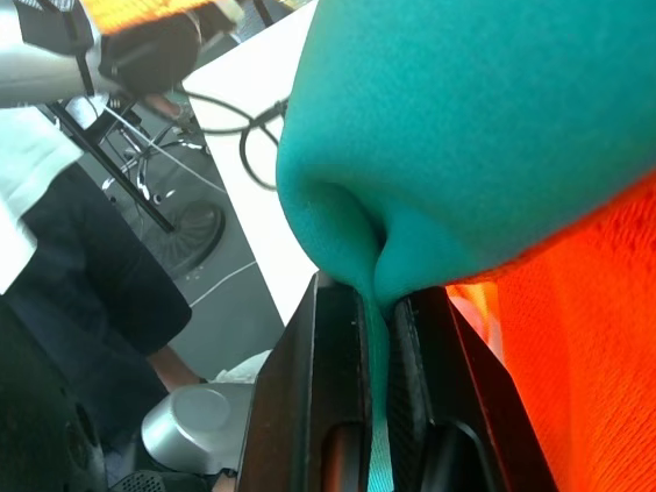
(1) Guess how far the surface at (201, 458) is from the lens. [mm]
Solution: 396 mm.
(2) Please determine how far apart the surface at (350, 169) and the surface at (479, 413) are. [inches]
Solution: 1.5 in.
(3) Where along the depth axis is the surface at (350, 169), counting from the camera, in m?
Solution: 0.065 m.
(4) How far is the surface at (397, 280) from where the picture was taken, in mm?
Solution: 73 mm.
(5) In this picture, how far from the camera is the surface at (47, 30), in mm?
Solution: 295 mm.
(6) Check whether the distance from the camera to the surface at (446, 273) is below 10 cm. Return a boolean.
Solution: True
